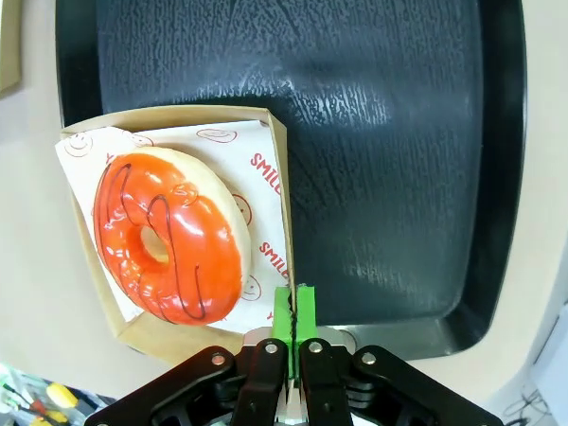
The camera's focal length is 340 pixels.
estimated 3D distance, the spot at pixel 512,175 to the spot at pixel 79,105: 28.0 centimetres.
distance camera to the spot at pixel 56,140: 22.0 centimetres.
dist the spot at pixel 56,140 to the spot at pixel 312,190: 19.8 centimetres.
